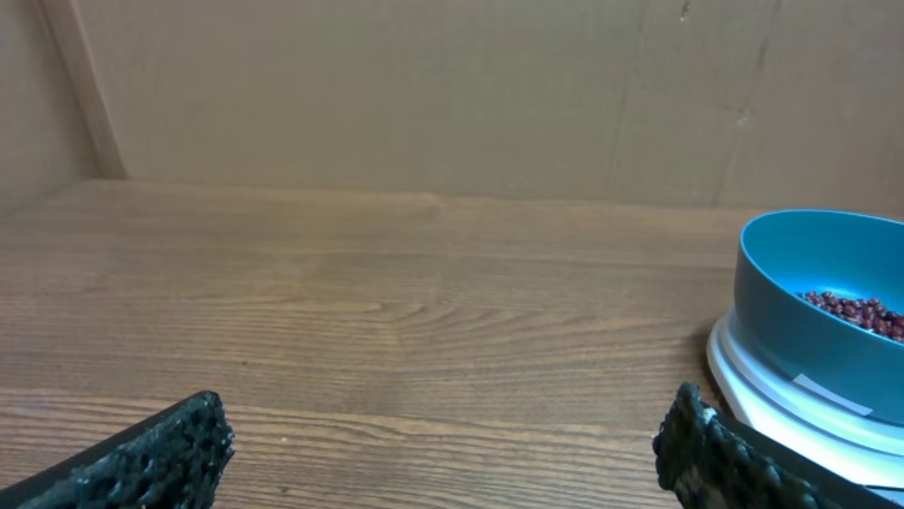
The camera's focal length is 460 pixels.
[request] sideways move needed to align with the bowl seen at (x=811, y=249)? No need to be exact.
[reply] Looks like 28 centimeters right.
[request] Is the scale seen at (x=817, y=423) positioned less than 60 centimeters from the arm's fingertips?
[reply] yep
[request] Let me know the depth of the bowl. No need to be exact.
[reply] It's roughly 35 centimeters from the lens.
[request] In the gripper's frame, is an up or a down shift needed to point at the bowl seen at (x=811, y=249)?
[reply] Go down.
